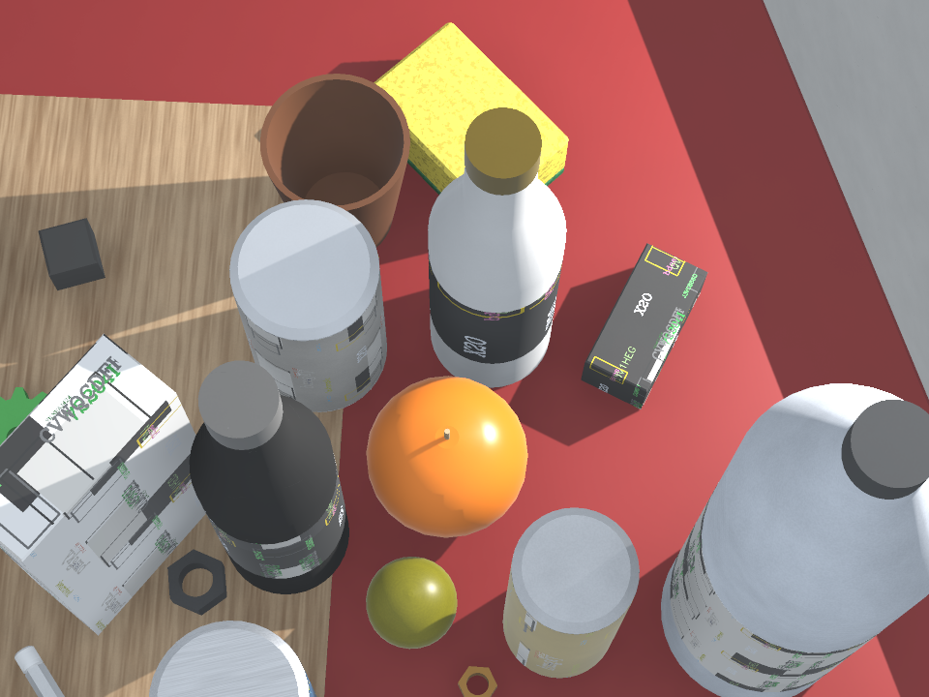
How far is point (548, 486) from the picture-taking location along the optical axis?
3.099ft

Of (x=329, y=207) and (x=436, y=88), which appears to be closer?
(x=329, y=207)

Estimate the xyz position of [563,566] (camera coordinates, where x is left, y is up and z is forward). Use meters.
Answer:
(-0.041, -0.090, 0.797)

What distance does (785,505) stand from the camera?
26.64 inches

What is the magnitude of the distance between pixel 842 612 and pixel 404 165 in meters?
0.318

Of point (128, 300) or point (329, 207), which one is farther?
point (128, 300)

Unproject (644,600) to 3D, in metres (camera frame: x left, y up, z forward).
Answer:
(-0.087, -0.121, 0.928)

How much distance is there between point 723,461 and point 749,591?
0.750ft

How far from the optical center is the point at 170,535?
2.985 feet

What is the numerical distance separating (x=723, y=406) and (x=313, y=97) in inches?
9.92

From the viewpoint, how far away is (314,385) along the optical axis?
2.973 feet

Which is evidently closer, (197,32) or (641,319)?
(641,319)

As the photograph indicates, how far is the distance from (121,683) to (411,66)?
333mm

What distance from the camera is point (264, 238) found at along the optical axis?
0.851 m

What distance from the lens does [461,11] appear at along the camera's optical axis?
40.27 inches

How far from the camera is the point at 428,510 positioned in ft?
2.899

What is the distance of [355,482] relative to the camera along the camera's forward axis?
0.944m
